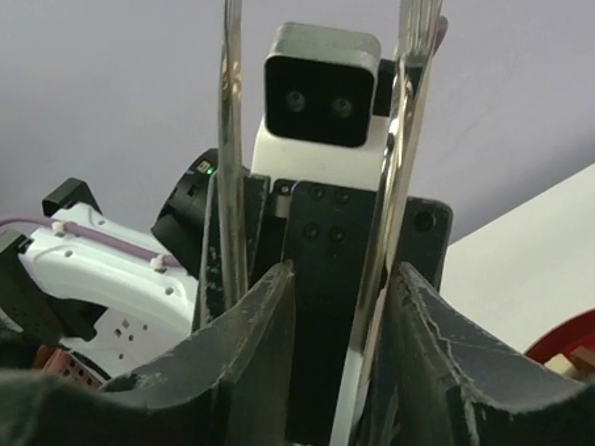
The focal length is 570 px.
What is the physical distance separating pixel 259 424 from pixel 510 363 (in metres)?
0.04

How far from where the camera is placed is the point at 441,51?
2.550 feet

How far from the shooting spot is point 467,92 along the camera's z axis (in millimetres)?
806

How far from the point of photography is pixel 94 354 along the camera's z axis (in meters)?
0.52

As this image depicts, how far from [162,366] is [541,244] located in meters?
0.77

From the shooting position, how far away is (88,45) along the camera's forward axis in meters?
0.75

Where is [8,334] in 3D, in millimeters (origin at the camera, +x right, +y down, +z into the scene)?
(-457, 178, 951)

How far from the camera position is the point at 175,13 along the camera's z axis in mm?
739

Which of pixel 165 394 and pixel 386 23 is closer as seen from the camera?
pixel 165 394

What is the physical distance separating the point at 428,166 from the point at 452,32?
201mm

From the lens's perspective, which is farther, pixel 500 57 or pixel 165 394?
pixel 500 57

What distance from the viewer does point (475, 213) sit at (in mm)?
899

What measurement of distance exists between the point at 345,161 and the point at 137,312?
0.24m

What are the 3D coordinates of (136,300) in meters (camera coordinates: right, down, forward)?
(-0.110, 0.053, 0.404)

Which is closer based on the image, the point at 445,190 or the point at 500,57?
the point at 500,57

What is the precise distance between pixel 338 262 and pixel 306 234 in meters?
0.02

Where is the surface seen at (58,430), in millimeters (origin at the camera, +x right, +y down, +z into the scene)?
(-15, 13, 38)

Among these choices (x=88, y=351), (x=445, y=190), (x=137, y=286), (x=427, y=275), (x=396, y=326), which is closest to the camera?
(x=396, y=326)

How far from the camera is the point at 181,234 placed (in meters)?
0.30

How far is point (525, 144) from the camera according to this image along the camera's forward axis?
846 mm

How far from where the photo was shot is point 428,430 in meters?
0.09

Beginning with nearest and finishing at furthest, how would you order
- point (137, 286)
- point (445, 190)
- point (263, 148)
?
point (263, 148)
point (137, 286)
point (445, 190)

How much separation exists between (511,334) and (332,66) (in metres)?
0.57
